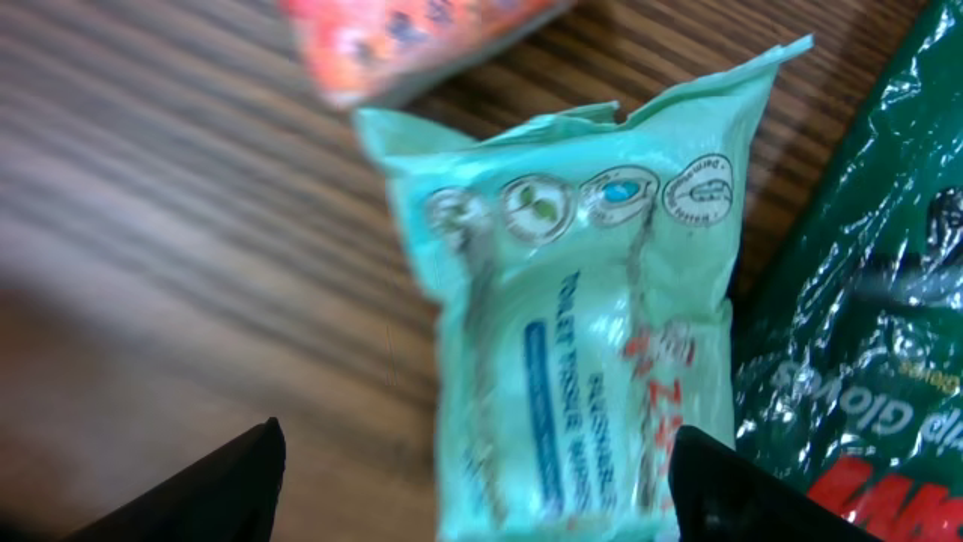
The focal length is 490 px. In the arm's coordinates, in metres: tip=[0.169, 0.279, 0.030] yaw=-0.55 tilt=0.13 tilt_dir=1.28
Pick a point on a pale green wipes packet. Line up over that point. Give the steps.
Pale green wipes packet: at (569, 219)
Where the gripper would land: (478, 405)
Gap right in the picture: about 0.017 m
Gap up in the picture: about 0.043 m
Picture right, in the arm's axes = (cos(yaw), sin(yaw)) = (cos(-0.55), sin(-0.55)) = (0.853, -0.523)
Picture up, in the arm's axes = (-sin(yaw), cos(yaw)) = (0.523, 0.853)
Move = gap right * picture right + gap up * picture up = 0.017 * (0.853, -0.523) + 0.043 * (0.523, 0.853) = (0.037, 0.028) m
Target = tip + move = (0.169, 0.279) + (0.037, 0.028) = (0.206, 0.307) m
Distance to move = sqrt(0.037^2 + 0.028^2) = 0.046 m
Lined up already (within 0.02 m)? 0.046 >= 0.02, so no
